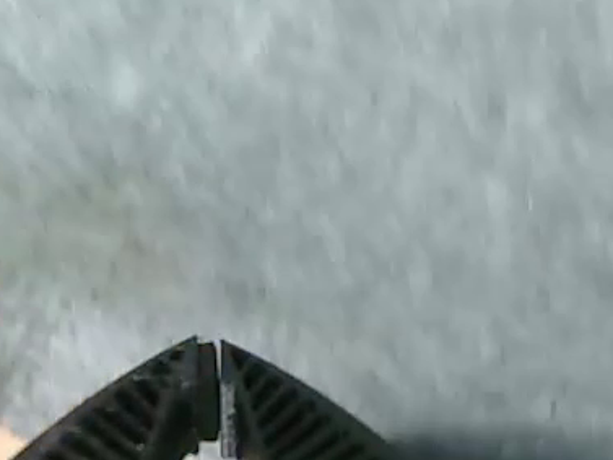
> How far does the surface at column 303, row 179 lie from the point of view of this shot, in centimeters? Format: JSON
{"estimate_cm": 21.2}
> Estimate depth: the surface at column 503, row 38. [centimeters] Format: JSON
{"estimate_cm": 18.8}
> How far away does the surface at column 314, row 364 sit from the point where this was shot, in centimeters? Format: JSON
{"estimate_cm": 25.2}
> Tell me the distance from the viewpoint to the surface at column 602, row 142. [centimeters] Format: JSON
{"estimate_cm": 19.9}
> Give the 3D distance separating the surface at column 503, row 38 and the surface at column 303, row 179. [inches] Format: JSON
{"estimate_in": 2.6}
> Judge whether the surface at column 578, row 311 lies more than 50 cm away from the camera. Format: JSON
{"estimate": false}
